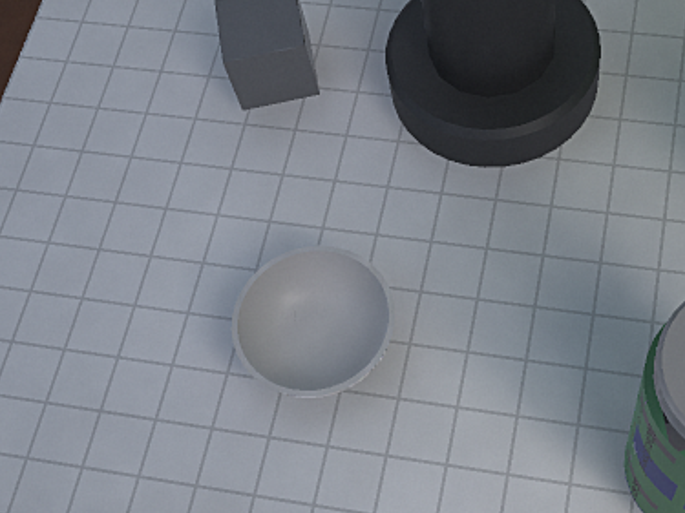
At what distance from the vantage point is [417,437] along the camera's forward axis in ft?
1.806

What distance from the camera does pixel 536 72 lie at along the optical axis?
23.19 inches

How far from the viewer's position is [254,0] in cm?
63.6

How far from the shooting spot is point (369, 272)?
568 mm

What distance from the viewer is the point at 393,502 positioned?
537mm
